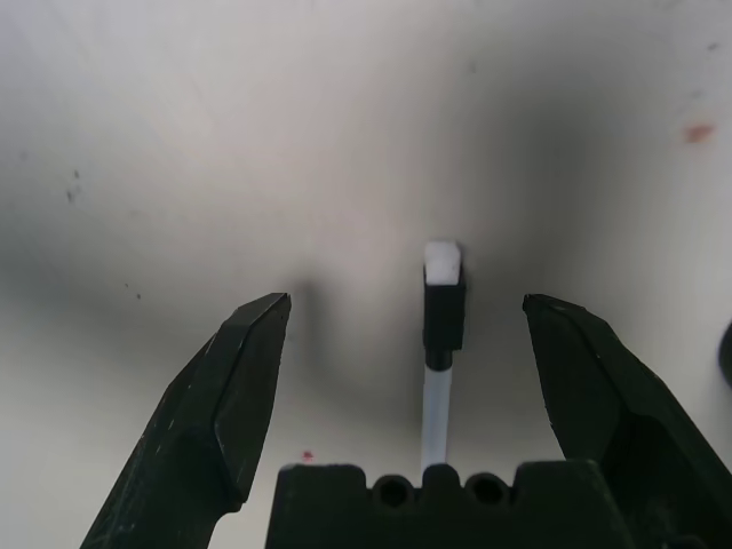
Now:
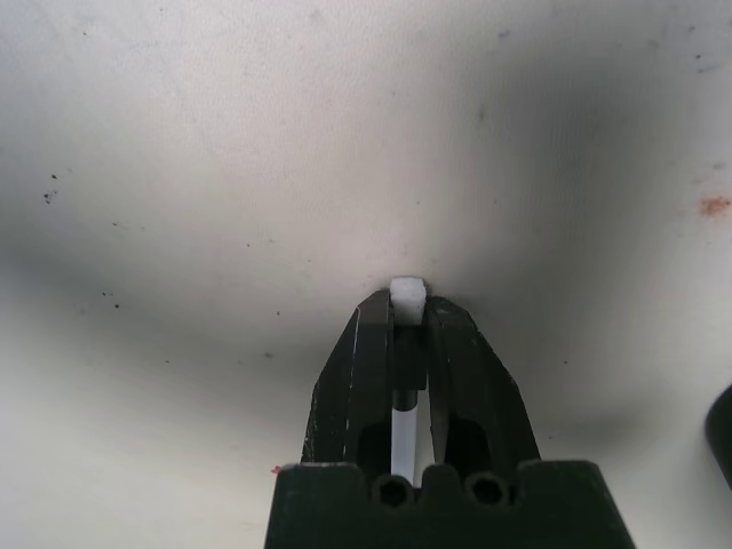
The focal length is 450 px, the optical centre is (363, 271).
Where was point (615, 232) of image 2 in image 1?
[611, 169]
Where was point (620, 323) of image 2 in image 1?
[626, 257]
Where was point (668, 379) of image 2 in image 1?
[676, 308]
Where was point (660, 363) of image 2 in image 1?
[667, 292]
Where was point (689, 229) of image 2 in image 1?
[677, 158]
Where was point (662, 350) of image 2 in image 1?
[668, 279]
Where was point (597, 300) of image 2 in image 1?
[602, 237]
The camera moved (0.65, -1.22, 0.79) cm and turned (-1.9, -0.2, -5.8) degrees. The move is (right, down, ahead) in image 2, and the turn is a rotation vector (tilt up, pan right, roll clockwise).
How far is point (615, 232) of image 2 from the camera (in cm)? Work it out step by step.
Same point in image 1: (611, 169)
Lens distortion: small
Corrected for the turn = (611, 169) rotated by (1.9, 0.2, 5.8) degrees = (625, 179)
Parallax in y = 179 - 232 = -53 px
Pixels from centre = 179 - 271 = -92 px
Depth = (focal length * move down - pixels from centre * move ahead) / parallax = (450 * (-1.22) - (-92) * 0.79) / (-53) = (-549 - (-72.68)) / (-53) = -476.32 / (-53) = 9.0 cm
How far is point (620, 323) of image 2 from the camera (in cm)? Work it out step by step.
Same point in image 1: (626, 257)
Lens distortion: small
Corrected for the turn = (626, 257) rotated by (1.9, 0.2, 5.8) degrees = (629, 269)
Parallax in y = 269 - 323 = -54 px
Pixels from centre = 269 - 271 = -2 px
Depth = (focal length * move down - pixels from centre * move ahead) / parallax = (450 * (-1.22) - (-2) * 0.79) / (-54) = (-549 - (-1.58)) / (-54) = -547.42 / (-54) = 10.1 cm
